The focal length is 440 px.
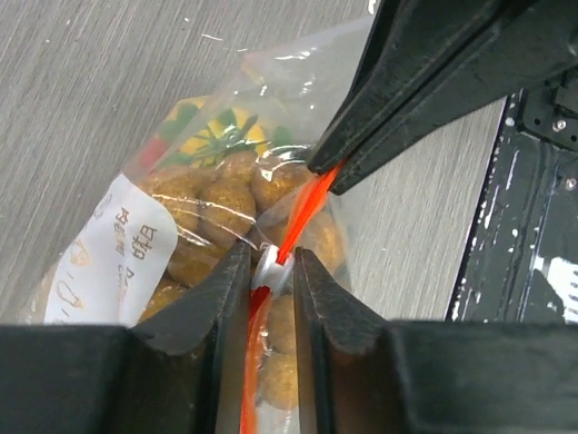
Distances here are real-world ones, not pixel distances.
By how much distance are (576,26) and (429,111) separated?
34 mm

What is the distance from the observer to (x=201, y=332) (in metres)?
0.08

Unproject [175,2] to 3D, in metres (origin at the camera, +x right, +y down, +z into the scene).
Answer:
(-0.093, -0.175, 0.347)

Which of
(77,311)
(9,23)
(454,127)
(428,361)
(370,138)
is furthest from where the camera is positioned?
(454,127)

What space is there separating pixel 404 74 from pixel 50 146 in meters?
0.30

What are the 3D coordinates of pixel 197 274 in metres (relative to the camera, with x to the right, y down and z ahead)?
(-0.032, 0.020, 0.152)

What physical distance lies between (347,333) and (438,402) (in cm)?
4.6

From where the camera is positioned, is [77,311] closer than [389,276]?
Yes

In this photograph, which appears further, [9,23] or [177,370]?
[9,23]

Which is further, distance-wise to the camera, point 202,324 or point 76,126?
point 76,126

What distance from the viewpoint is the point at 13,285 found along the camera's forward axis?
0.994 ft

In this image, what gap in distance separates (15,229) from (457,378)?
0.34 metres

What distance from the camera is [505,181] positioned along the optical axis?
1.302 feet

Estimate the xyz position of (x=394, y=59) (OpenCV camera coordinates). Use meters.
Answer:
(0.025, -0.038, 0.103)

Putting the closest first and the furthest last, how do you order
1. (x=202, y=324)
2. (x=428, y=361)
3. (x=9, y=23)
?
(x=428, y=361) → (x=202, y=324) → (x=9, y=23)

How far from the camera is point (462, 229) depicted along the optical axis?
38.3 centimetres

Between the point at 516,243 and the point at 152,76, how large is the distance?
1.123 feet

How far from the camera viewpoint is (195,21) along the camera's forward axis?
0.35 meters

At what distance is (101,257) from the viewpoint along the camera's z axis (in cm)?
15.7

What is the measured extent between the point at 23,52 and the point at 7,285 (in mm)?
174

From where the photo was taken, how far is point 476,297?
37.9cm

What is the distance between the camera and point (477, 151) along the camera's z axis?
0.39m

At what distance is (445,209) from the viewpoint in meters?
0.38
